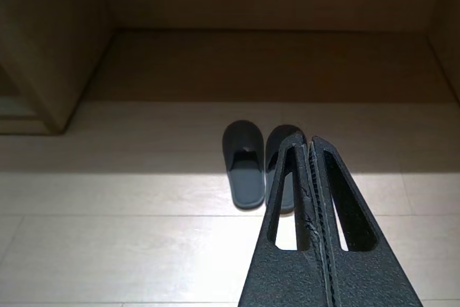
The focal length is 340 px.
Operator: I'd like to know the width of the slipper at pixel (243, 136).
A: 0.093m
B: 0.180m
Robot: A
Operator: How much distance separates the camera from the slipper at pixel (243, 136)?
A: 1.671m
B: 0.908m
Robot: B
